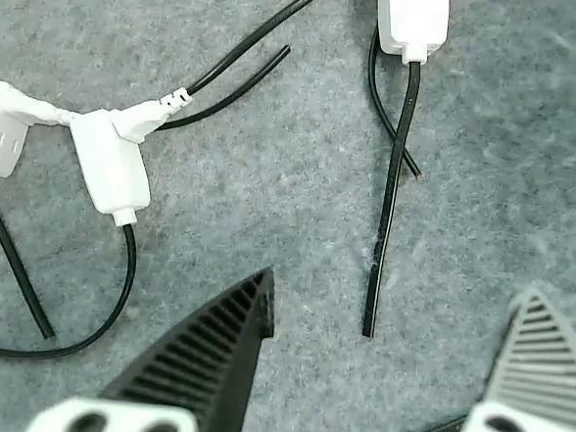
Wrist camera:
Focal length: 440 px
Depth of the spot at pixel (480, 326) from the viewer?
0.193 meters
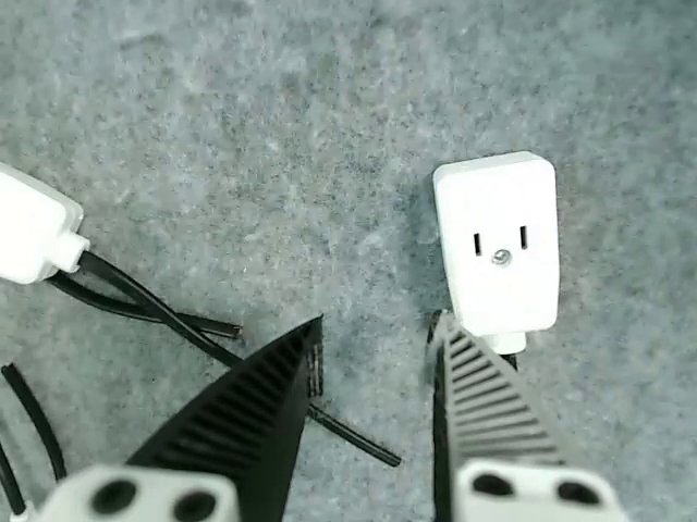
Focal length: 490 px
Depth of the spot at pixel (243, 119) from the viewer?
0.144 meters
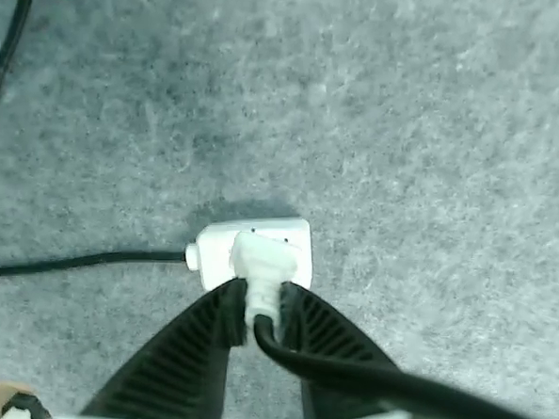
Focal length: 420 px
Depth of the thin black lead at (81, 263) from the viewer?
0.209 meters
